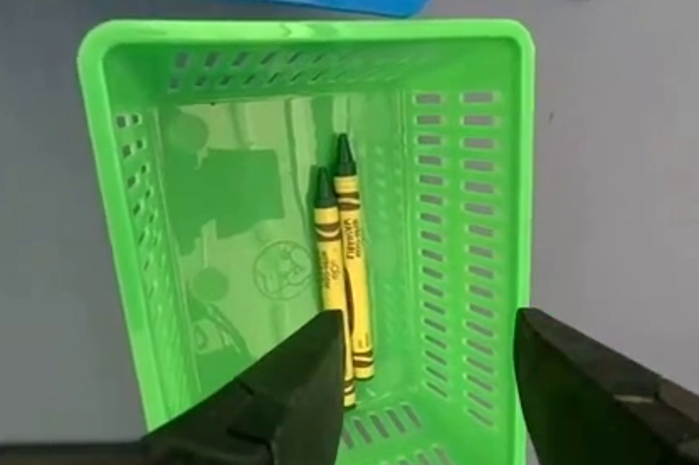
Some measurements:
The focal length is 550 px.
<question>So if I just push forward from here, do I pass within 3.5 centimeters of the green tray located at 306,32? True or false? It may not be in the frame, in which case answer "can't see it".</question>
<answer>False.</answer>
